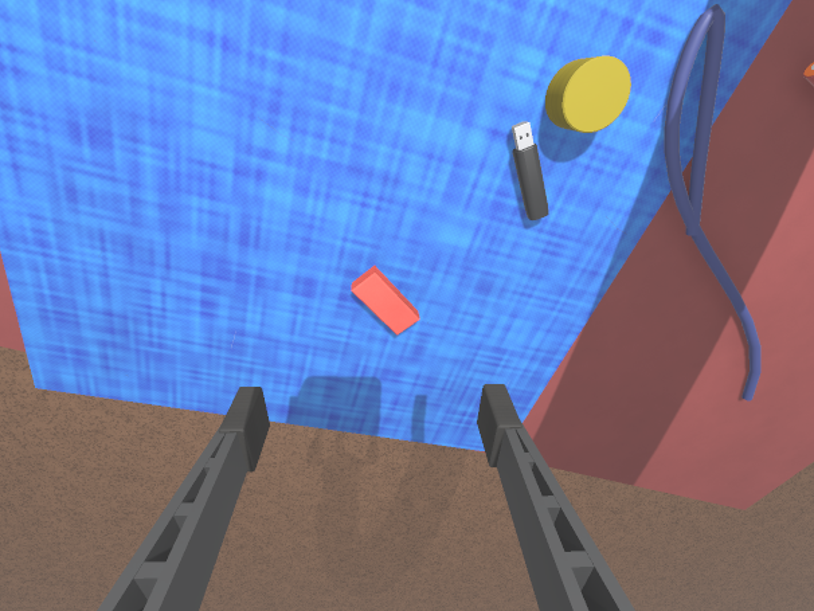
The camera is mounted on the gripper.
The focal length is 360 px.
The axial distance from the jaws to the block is 10.1 centimeters.
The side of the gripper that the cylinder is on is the right.
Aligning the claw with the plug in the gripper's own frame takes 8.4 centimeters right and 6.3 centimeters up.
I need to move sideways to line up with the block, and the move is 0.5 centimeters right.
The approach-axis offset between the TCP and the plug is 10.4 centimeters.
